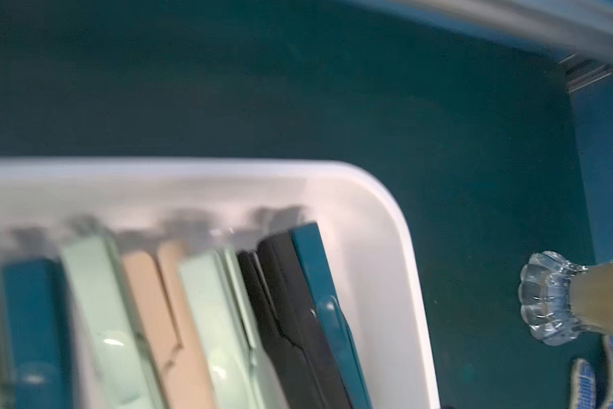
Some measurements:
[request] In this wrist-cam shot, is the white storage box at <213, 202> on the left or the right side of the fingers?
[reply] left
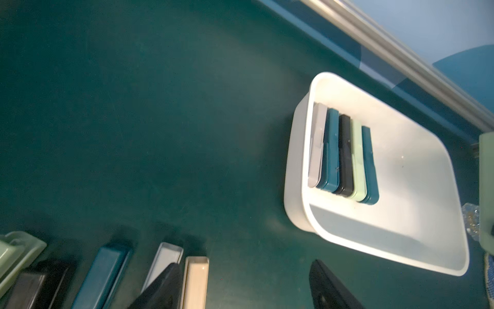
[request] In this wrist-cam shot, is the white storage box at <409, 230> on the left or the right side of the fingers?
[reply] right
